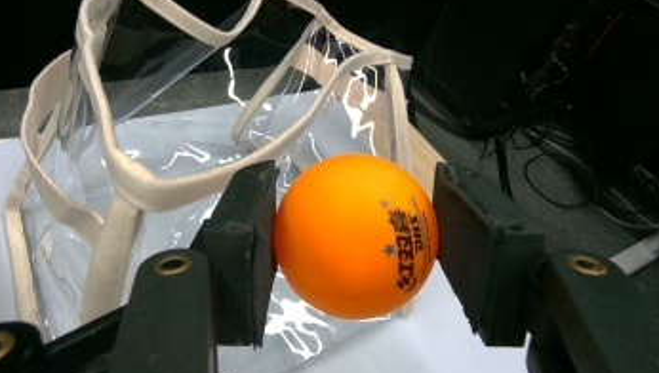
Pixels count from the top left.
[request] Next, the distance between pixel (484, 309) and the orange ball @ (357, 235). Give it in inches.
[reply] around 1.0 inches
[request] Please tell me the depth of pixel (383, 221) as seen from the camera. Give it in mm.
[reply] around 76 millimetres
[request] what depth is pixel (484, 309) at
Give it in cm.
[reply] around 7.4 centimetres
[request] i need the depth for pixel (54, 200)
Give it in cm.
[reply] around 14.9 centimetres
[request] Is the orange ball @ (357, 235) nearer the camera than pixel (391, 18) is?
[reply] yes
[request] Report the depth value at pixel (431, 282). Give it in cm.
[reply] around 37.0 centimetres
